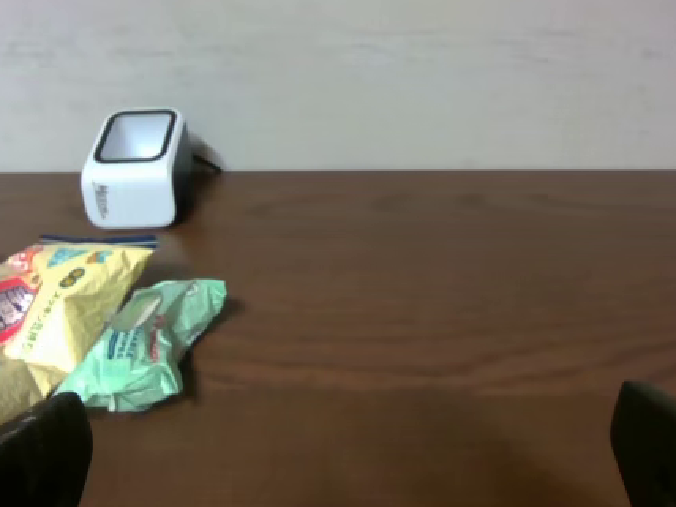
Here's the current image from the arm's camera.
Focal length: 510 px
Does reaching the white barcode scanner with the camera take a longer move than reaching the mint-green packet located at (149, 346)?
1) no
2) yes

2

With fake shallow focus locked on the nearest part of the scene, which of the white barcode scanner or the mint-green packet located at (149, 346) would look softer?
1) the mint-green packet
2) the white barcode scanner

2

